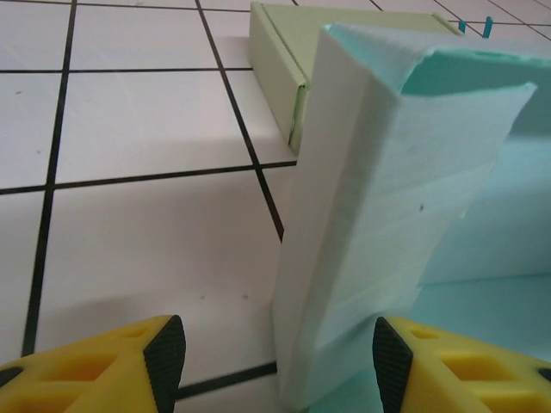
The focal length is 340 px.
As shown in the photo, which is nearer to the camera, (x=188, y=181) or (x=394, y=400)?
(x=394, y=400)

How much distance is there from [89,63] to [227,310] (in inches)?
7.56

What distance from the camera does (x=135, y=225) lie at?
0.15m

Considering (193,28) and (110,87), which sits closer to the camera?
(110,87)

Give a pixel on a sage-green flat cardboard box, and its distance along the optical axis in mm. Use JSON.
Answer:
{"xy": [284, 52], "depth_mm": 190}

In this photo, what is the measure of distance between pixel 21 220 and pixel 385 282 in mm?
147

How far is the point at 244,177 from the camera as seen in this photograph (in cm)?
17.8

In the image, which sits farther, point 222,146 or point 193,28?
point 193,28

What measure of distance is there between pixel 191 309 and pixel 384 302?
0.239 feet

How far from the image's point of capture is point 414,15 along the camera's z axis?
0.26m

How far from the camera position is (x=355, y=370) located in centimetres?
11.8

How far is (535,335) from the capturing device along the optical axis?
0.14m

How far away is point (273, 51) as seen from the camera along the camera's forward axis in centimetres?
19.8

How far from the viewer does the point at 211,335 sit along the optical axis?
12.5 centimetres

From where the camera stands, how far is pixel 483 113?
0.06 metres

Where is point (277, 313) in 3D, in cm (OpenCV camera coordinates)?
(0.1, 3.7, 12.0)

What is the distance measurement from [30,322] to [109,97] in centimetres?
13.6

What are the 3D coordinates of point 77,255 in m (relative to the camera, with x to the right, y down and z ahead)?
(-0.079, 0.019, 0.137)
